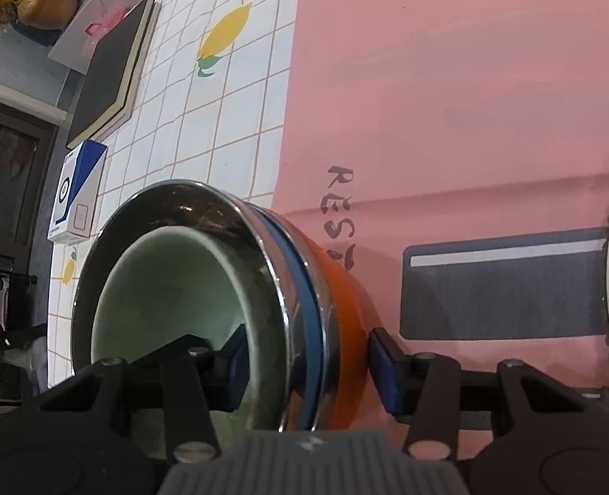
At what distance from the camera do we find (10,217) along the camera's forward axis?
6.876ft

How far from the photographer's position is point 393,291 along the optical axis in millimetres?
186

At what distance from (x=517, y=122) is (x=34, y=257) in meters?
2.31

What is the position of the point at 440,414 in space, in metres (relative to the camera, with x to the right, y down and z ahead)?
(0.026, 0.032, 0.068)

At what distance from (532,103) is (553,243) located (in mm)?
69

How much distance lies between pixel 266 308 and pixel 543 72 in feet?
0.56

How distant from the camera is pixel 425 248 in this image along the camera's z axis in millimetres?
181

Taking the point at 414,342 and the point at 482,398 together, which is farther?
the point at 414,342

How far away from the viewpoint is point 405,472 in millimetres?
50

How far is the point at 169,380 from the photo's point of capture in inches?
3.24

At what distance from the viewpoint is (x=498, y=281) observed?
0.515ft

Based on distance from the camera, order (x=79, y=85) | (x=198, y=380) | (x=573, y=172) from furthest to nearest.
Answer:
(x=79, y=85) > (x=573, y=172) > (x=198, y=380)

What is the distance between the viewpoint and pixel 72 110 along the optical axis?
79.27 inches

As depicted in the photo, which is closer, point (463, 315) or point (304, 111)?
point (463, 315)

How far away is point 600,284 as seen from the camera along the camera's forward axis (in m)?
0.13

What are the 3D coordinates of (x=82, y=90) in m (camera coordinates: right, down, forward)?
(-0.329, -0.230, 0.492)

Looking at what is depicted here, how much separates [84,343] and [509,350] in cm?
18.0

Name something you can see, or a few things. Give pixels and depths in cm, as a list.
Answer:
- pink placemat (453, 70): 18.8 cm
